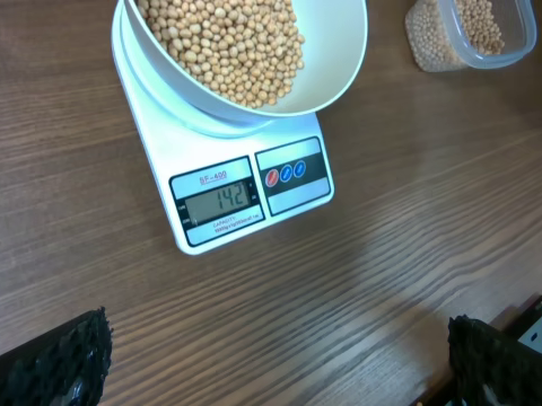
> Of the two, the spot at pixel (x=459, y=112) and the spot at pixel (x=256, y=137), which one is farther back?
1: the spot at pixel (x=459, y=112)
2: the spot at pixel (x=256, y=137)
1
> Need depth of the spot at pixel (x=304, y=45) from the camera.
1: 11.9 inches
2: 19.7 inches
1
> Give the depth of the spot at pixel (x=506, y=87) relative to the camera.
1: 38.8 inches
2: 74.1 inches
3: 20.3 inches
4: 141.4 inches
3
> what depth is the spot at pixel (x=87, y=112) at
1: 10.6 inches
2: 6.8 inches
1
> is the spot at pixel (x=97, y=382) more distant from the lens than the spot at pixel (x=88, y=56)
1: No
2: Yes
1
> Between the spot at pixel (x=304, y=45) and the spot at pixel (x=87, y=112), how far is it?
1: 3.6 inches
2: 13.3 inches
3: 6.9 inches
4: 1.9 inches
3
